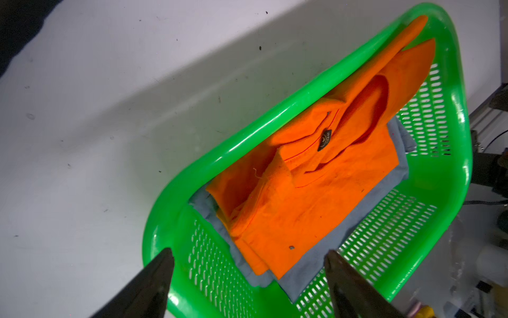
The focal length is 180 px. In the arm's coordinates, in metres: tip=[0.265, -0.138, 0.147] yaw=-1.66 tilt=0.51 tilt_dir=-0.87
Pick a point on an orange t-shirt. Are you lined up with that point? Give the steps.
Orange t-shirt: at (302, 164)
Going straight down, the gripper lands at: (221, 203)
Gap right in the picture ≈ 0.094 m
Gap up in the picture ≈ 0.028 m
Picture right, in the arm's axes = (cos(yaw), sin(yaw)) = (cos(-1.66), sin(-1.66)) = (-0.089, -0.996)
Picture up, in the arm's axes = (-sin(yaw), cos(yaw)) = (0.996, -0.089)
Move = gap right · picture right + gap up · picture up = 0.094 · (-0.089, -0.996) + 0.028 · (0.996, -0.089) = (0.020, -0.096) m
Goal = tip + move = (0.265, -0.138) + (0.020, -0.096) = (0.285, -0.234) m
Length of the move = √(0.020² + (-0.096)²) = 0.098 m
Lined up (within 0.02 m)? 0.098 ≥ 0.02, so no
